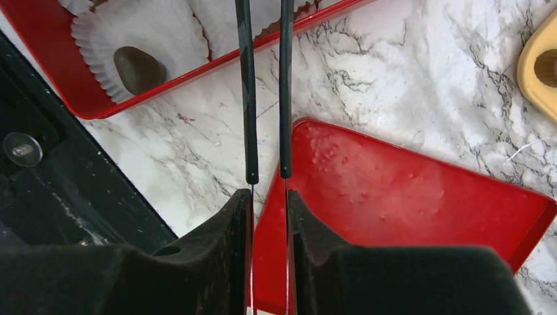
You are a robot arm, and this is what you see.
Question: Give me the depth of the dark chocolate. In centimeters, please. Round it.
Answer: about 19 cm

Question: lateral offset of the dark chocolate from the gripper fingers (centimeters)? Round it.
Answer: 9 cm to the left

